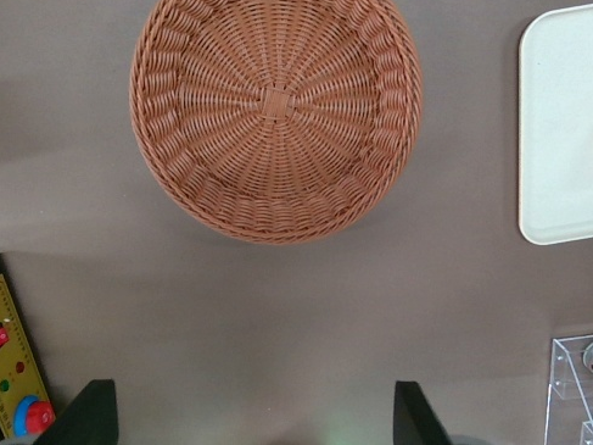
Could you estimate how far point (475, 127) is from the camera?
0.543 meters

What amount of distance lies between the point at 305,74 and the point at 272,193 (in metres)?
0.135

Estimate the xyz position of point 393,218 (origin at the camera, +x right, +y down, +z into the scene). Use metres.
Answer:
(0.119, -0.004, 0.577)

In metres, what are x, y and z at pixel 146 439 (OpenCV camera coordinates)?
(-0.221, 0.320, 0.683)

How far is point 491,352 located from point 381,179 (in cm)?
31.8

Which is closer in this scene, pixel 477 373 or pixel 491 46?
pixel 491 46

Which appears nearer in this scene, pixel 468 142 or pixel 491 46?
pixel 491 46

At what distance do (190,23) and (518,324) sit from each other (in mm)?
547

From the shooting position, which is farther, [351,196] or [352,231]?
[352,231]

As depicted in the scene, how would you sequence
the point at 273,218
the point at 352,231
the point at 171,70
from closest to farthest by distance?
the point at 171,70, the point at 273,218, the point at 352,231

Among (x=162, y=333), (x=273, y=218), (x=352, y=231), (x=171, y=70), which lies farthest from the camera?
(x=162, y=333)

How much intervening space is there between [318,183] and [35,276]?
0.376m

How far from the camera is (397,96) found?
19.28 inches

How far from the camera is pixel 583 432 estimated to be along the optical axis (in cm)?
68.6

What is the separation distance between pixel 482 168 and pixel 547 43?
0.481ft

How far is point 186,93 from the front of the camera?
0.512 metres

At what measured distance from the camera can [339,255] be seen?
0.592m

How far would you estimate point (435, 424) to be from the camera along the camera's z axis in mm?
119

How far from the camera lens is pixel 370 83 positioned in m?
0.509

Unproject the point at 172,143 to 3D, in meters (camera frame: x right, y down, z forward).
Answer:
(-0.135, -0.086, 0.514)

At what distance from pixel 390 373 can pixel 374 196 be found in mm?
283

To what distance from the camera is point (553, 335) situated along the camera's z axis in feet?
2.087

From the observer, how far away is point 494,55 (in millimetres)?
517
